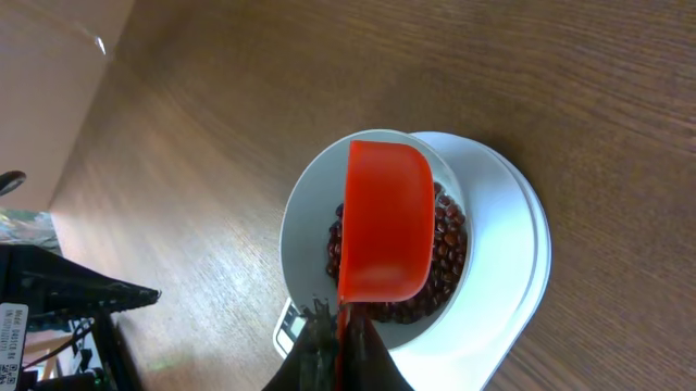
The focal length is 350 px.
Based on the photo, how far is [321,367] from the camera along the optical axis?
6.2cm

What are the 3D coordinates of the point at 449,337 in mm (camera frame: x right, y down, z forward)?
(59, 80, 198)

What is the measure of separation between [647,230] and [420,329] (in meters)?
0.133

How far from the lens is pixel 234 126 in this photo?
42.8 cm

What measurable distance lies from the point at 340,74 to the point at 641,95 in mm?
231

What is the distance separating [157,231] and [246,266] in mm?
201

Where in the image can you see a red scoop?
(383,217)

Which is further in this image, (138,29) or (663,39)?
(138,29)

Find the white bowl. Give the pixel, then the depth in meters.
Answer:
[308,222], 0.233 meters

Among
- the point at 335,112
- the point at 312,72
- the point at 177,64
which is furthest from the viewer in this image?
the point at 177,64

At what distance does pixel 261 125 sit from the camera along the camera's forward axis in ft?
1.305

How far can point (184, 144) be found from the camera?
0.490m

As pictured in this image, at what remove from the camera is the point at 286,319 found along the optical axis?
0.295m

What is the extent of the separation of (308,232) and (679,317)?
20.2 cm

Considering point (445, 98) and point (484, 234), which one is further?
point (445, 98)

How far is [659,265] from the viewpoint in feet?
0.594

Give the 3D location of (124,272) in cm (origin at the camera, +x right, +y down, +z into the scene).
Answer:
(-32.9, 11.5, 52.2)

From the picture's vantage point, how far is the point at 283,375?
59 millimetres

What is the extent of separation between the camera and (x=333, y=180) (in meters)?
0.229
